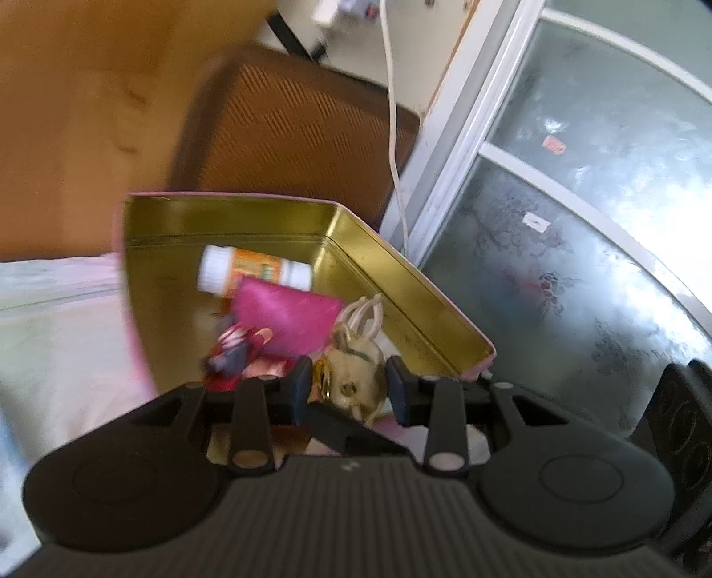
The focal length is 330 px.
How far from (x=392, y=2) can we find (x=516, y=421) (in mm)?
489

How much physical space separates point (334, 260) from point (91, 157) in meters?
0.347

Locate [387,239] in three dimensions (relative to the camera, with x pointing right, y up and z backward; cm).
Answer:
(7.3, 8.5, -59.1)

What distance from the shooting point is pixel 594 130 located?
1.079ft

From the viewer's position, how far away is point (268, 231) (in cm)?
42.4

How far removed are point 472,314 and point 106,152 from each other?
1.791 ft

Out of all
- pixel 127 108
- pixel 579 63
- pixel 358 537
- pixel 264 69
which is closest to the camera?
pixel 358 537

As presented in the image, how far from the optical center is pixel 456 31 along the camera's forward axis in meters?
0.412

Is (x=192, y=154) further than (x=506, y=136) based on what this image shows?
No

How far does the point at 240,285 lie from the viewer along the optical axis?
10.52 inches

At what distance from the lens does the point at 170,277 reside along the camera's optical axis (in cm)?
31.4

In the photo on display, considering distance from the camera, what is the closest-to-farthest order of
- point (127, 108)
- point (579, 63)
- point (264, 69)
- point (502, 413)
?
point (502, 413)
point (127, 108)
point (264, 69)
point (579, 63)

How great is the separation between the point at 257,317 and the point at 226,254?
77 mm

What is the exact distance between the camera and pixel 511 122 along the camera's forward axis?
416 mm

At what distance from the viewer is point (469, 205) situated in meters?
0.493

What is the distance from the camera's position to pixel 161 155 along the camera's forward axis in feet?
0.959

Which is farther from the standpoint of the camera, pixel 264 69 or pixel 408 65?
pixel 408 65

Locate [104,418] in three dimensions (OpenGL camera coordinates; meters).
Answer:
(-0.164, -0.089, -0.169)

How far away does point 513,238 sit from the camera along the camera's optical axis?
446 mm

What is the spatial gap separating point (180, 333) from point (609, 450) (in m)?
0.301

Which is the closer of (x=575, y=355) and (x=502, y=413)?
(x=502, y=413)

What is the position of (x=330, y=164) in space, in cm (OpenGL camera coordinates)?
(-2.1, 16.2, -42.2)

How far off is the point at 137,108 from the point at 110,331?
21.2 centimetres
